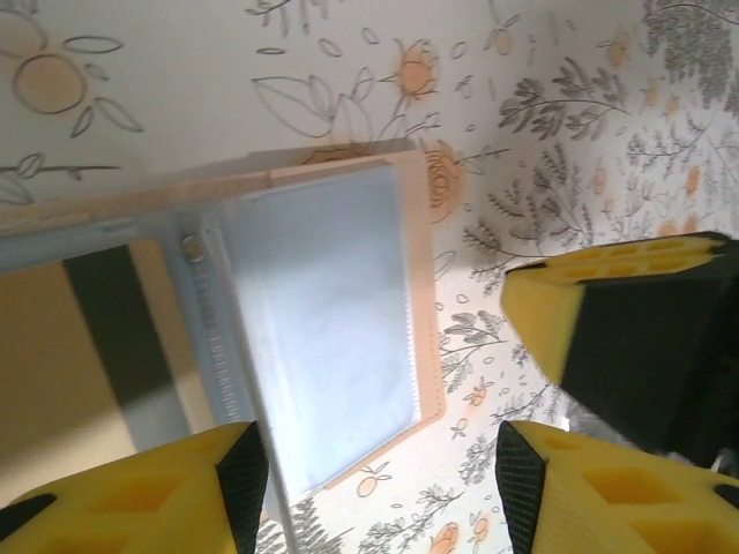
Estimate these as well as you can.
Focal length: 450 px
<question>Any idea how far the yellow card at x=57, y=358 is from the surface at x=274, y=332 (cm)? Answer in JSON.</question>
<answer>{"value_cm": 5.1}</answer>
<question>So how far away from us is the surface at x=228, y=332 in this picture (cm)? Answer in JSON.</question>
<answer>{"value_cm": 11.8}</answer>
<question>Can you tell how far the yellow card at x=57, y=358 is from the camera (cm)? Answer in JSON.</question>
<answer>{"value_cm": 9.4}</answer>
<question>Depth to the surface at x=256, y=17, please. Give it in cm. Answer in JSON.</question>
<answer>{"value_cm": 11.7}</answer>
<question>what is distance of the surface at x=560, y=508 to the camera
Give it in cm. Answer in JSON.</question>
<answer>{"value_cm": 6.4}</answer>
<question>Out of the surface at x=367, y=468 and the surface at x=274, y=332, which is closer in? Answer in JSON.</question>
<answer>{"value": "surface at x=274, y=332"}</answer>
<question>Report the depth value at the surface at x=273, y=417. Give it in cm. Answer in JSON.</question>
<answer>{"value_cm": 13.1}</answer>
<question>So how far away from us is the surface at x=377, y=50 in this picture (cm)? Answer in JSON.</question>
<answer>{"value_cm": 14.0}</answer>
